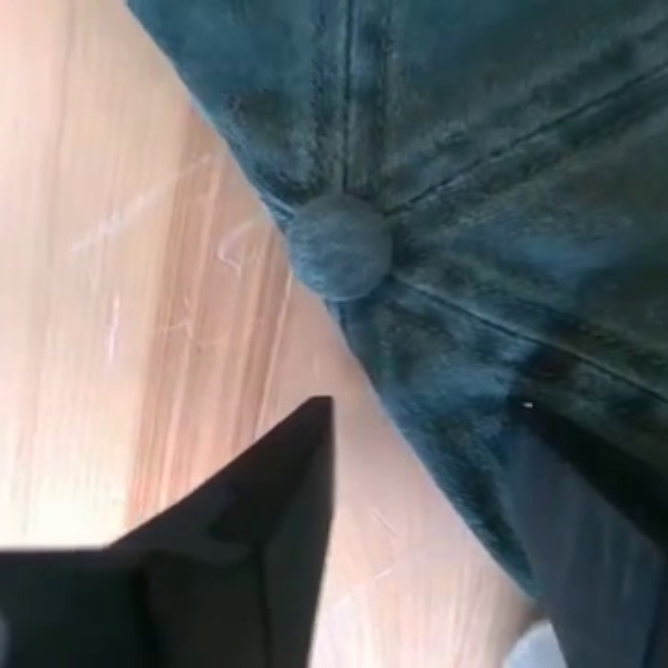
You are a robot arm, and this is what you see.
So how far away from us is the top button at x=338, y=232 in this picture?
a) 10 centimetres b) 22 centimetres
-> a
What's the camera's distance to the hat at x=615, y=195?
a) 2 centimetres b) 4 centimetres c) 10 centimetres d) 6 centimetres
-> c
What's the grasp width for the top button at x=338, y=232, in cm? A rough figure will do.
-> 2 centimetres.
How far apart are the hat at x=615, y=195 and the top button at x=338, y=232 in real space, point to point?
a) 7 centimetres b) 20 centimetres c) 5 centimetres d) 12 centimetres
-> c
